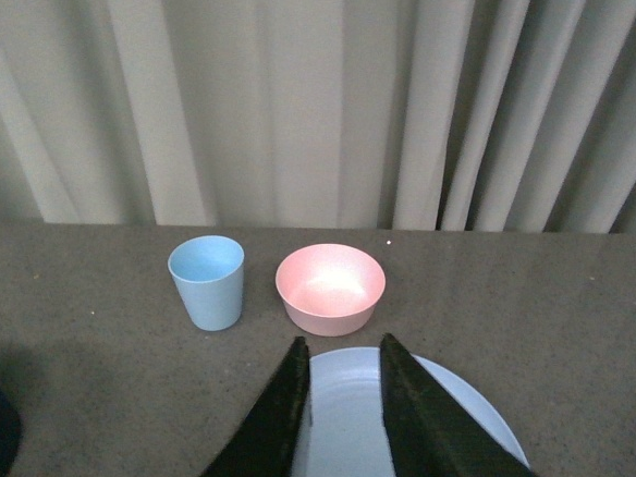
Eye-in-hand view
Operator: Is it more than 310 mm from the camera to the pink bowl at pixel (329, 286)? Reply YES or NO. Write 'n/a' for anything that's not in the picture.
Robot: YES
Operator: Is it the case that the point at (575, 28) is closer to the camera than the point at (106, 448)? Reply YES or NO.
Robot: NO
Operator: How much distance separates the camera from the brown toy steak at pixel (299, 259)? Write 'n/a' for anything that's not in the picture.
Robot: n/a
